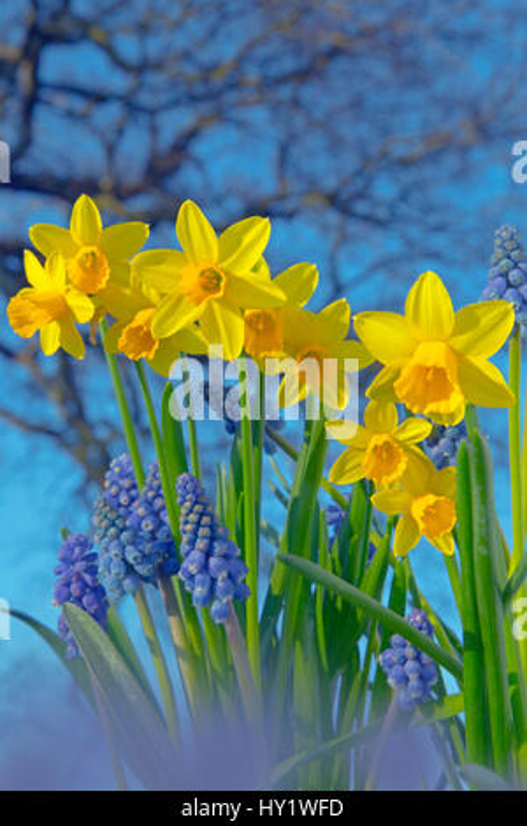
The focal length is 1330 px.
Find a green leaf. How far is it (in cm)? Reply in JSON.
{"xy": [375, 610], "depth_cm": 48.4}
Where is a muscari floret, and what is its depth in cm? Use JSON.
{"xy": [208, 552], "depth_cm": 48.0}
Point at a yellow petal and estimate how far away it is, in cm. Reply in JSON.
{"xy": [429, 308], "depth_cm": 47.8}
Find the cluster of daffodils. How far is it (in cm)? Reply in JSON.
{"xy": [278, 347], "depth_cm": 48.0}
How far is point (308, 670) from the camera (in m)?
0.523
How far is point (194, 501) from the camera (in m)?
0.484
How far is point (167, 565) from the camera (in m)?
0.514
